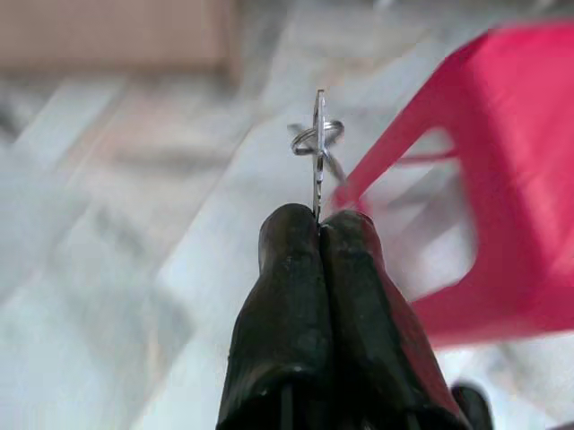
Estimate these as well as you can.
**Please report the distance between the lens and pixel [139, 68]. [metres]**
0.781

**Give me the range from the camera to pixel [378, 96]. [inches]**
32.9

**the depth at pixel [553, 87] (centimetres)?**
31.5

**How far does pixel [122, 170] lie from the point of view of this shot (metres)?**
0.767

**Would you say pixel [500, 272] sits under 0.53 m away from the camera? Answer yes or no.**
Yes

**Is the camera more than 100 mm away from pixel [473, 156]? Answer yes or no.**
Yes

